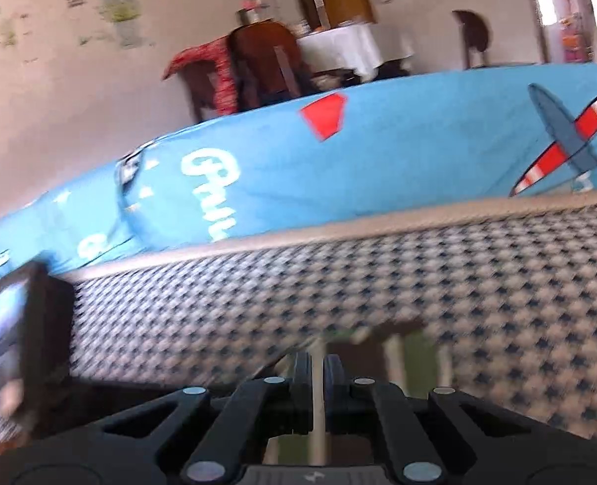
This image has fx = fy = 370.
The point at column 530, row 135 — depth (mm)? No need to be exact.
367 millimeters
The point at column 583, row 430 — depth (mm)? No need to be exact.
160 millimeters
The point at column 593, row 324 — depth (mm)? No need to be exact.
224 millimeters
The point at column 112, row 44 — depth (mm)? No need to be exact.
1549 millimeters
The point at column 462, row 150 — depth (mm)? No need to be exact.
399 millimeters
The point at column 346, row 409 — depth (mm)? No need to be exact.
84 millimeters
